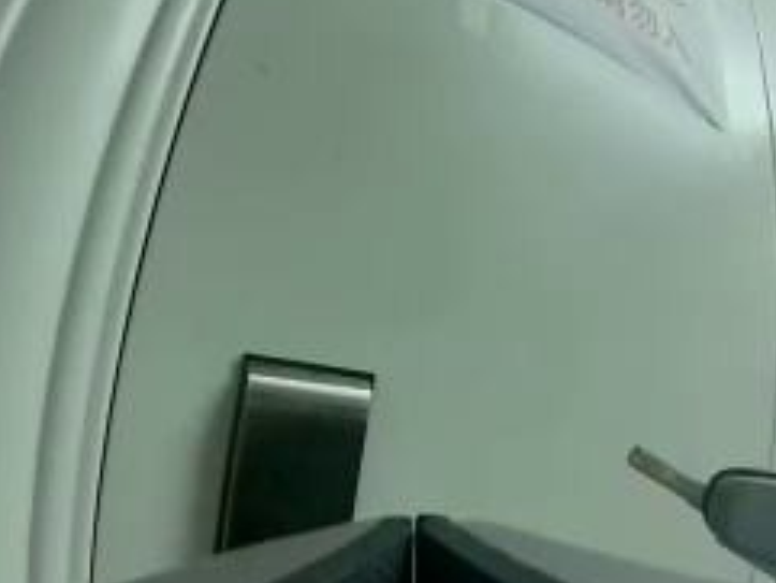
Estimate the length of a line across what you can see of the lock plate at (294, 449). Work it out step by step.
Actual span ≈ 6.5 cm
Edge pixels: (230, 451), (361, 470)
Span in the image = √((361 − 230)² + (470 − 451)²) = 132 px
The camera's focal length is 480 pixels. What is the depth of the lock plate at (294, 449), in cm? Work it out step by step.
Depth = focal length × actual span ÷ span in the image = 480 × 6.5 ÷ 132 = 23.6 cm
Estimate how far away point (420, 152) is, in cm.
28.4
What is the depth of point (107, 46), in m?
0.20
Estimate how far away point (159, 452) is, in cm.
21.0
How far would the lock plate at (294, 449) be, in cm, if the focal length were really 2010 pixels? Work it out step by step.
Depth = focal length × actual span ÷ span in the image = 2010 × 6.5 ÷ 132 = 99.0 cm
